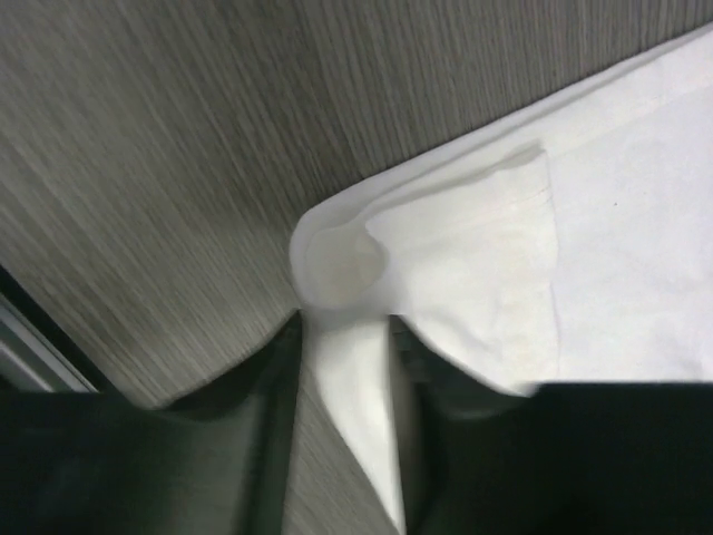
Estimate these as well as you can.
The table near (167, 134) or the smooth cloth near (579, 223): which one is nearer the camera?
The table, I think.
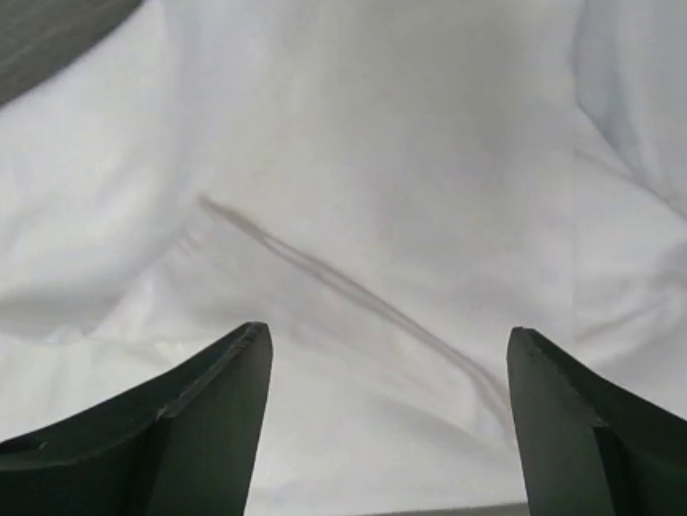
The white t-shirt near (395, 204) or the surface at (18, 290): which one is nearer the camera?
The white t-shirt near (395, 204), I think.
